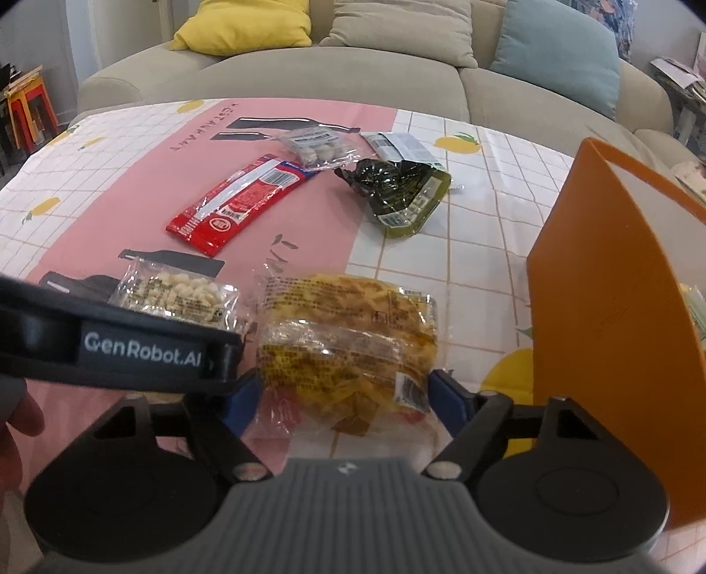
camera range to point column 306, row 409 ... 12 cm.
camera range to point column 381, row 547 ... 4 cm.
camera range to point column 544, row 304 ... 19 cm.
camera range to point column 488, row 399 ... 9 cm.
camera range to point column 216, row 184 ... 28 cm.
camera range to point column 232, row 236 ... 23 cm.
